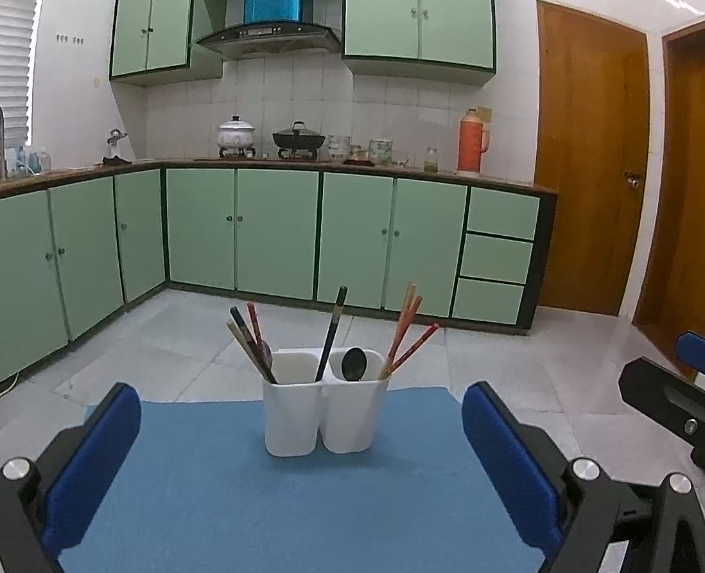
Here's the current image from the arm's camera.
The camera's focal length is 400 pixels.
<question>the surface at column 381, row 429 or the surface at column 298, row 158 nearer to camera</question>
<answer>the surface at column 381, row 429</answer>
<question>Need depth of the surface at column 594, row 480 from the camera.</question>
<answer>7 cm</answer>
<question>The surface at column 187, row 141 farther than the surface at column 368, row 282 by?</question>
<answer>43 cm</answer>
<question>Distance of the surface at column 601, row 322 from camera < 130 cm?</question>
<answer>no</answer>
